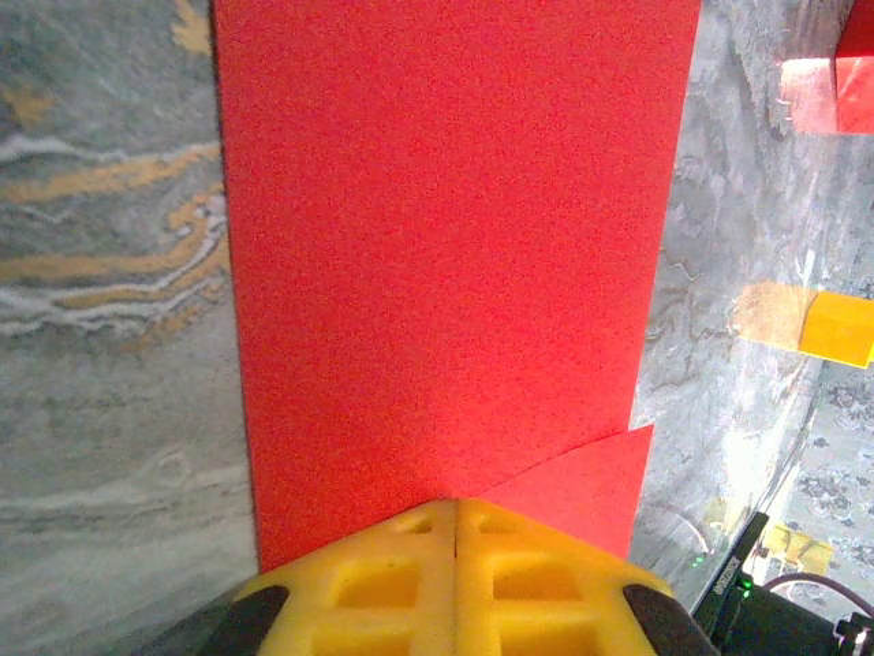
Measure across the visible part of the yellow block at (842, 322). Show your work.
True size ≈ 4.2 cm
Edge pixels: (834, 360), (848, 297)
Size in pixels = √((848 - 834)² + (360 - 297)²) = 65 px
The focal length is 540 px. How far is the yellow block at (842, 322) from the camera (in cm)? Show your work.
Distance = focal length × true size / size in pixels = 540 × 4.2 / 65 = 34.9 cm
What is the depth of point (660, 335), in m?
0.151
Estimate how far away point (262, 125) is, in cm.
5.2
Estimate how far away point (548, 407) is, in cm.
11.0
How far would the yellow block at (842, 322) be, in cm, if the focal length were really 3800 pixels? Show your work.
Distance = focal length × true size / size in pixels = 3800 × 4.2 / 65 = 245.5 cm
